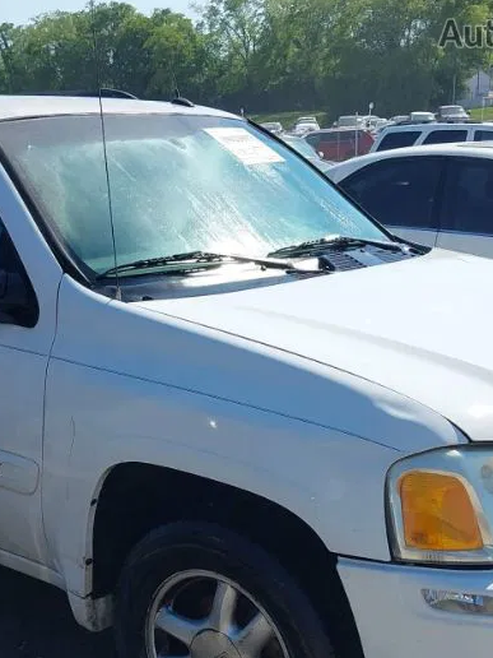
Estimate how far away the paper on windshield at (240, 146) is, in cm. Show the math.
Opposite edges: (205, 130), (283, 161)
True size ≈ 31.5 cm
Size in the image = √((283 - 205)² + (161 - 130)²) = 84 px
Focal length ≈ 1150 px
Distance from the camera = focal length × true size / size in the image = 1150 × 31.5 / 84 = 431.2 cm
